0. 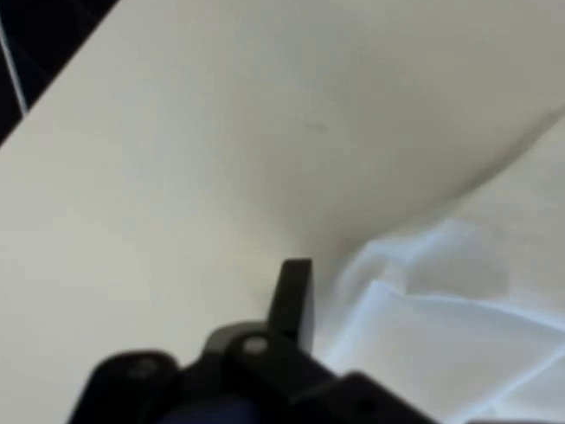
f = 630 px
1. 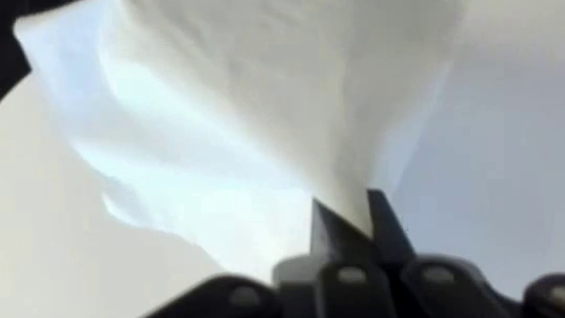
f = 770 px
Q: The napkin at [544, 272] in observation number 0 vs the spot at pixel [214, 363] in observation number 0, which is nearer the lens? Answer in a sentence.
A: It looks like the spot at pixel [214, 363] in observation number 0 is nearer.
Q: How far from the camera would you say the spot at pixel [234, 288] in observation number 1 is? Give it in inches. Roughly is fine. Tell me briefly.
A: About 5in from the camera.
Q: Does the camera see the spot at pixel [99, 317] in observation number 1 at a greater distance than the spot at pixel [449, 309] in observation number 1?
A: yes
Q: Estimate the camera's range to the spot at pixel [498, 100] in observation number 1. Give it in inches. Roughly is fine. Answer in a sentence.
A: The camera is 9in from the spot at pixel [498, 100] in observation number 1.
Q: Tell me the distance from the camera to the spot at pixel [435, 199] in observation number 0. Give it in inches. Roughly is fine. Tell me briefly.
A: Estimated at 7in.
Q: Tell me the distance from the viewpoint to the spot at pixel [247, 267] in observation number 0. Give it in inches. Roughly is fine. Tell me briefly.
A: It's roughly 7in from the lens.
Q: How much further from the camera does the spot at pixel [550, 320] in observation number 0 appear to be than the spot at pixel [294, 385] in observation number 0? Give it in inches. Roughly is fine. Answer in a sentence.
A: The spot at pixel [550, 320] in observation number 0 is farther by 3in.
